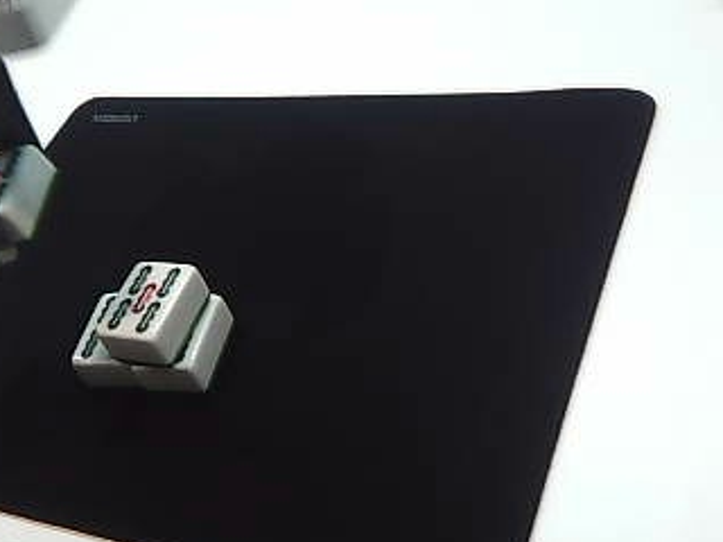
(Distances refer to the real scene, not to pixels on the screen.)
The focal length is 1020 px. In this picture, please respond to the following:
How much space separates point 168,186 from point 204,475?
0.21 meters

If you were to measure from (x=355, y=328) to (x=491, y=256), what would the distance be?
0.07 metres

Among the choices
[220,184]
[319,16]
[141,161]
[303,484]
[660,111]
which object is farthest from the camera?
[319,16]

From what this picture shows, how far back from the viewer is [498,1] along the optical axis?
61.6 centimetres

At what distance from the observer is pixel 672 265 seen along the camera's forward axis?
0.44 meters

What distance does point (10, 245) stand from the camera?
0.46 meters

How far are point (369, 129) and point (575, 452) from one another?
0.24 meters

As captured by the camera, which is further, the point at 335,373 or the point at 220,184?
the point at 220,184

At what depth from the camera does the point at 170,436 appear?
450mm

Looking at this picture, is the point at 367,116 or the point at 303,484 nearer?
the point at 303,484

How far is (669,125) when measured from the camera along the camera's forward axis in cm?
50.0

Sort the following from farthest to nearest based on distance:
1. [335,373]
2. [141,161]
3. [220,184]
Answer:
1. [141,161]
2. [220,184]
3. [335,373]

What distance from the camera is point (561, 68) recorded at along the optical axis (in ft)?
1.82

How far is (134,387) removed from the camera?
0.48 metres

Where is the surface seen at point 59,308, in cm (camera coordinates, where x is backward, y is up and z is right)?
(-53.3, -2.0, -16.0)

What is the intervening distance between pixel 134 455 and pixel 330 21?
32.9cm

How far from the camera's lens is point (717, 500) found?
0.36 metres

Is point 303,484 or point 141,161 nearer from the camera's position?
point 303,484

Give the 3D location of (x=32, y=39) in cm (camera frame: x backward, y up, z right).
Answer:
(-35.1, 8.1, -11.4)

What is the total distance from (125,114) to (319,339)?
0.854 feet

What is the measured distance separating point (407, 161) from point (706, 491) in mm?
233

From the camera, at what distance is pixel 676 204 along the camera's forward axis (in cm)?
46.4

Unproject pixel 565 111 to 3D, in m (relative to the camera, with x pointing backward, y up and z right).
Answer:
(-0.526, 0.079, 0.101)
